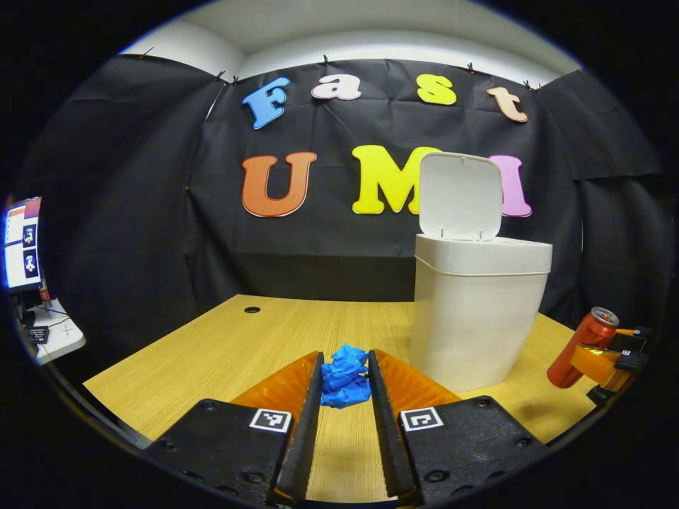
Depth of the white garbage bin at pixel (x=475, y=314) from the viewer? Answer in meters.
About 0.226 m.

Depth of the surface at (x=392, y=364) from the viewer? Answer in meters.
About 0.120 m.

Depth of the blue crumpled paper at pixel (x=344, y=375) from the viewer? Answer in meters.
About 0.117 m.

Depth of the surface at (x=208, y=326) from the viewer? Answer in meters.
About 0.488 m.

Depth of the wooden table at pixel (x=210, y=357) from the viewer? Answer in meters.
About 0.360 m.

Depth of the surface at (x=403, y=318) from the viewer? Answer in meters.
About 0.591 m.

